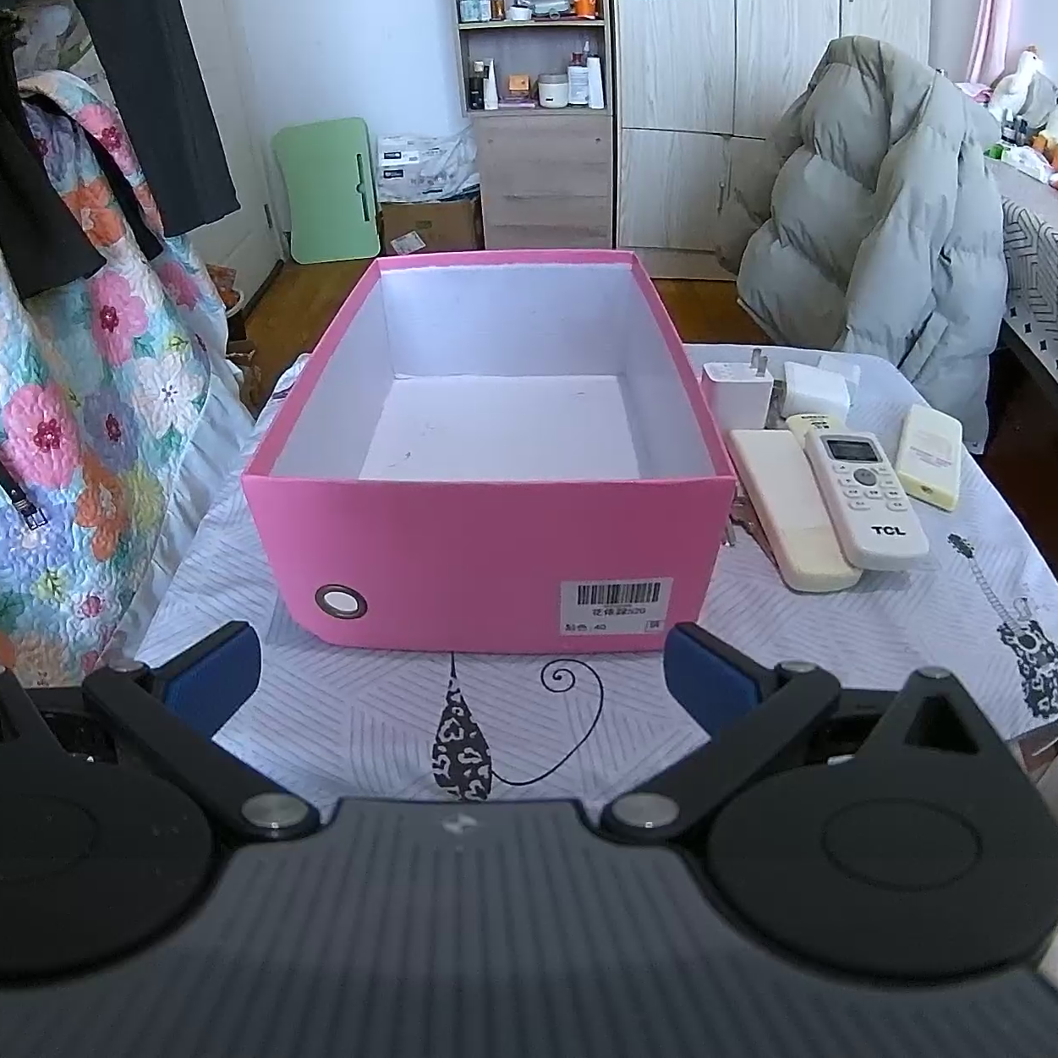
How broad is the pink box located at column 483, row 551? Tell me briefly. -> 21 cm, roughly.
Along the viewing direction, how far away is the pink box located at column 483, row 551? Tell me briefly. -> 26 cm from the camera.
